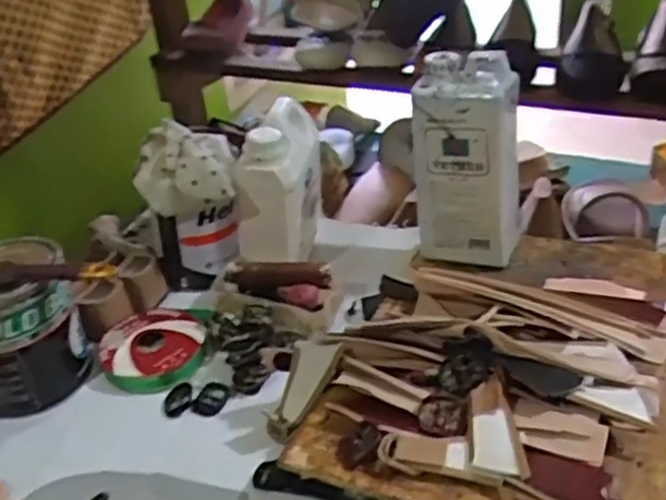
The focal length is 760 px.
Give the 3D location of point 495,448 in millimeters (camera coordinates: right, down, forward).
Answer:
(110, 135, 530)

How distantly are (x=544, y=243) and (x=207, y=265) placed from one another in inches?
13.72

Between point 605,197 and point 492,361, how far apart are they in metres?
0.554

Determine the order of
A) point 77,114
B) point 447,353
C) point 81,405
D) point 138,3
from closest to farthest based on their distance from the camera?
point 447,353, point 81,405, point 138,3, point 77,114

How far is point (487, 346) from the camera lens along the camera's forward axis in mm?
582

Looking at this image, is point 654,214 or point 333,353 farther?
point 654,214

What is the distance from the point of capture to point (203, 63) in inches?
44.69

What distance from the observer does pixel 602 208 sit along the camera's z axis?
104.5 centimetres

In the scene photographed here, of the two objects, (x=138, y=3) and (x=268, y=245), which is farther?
(x=138, y=3)

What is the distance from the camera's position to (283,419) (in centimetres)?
64.4

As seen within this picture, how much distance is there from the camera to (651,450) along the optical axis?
1.792 feet

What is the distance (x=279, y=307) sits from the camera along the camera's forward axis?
0.721 metres

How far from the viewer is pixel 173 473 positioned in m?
0.623

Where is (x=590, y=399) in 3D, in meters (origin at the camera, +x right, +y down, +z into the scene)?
(0.183, 0.106, 0.554)

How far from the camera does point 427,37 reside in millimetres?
1127

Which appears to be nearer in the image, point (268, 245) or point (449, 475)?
point (449, 475)

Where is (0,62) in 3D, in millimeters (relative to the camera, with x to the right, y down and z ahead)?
(-558, -314, 1231)

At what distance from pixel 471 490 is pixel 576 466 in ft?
0.237

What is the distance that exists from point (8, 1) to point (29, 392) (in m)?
0.838

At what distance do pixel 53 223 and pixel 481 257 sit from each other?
4.320 ft

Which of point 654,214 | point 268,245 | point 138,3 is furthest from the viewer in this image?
point 138,3

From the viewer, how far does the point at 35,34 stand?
129.1 cm
